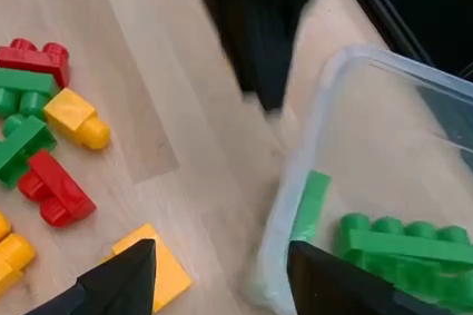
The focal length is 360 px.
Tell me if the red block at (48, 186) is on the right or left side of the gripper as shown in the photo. Left
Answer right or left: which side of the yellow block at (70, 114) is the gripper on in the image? Right
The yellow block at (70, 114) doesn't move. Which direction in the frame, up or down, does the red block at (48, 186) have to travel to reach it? Up
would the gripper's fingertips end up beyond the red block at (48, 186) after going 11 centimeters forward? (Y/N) N
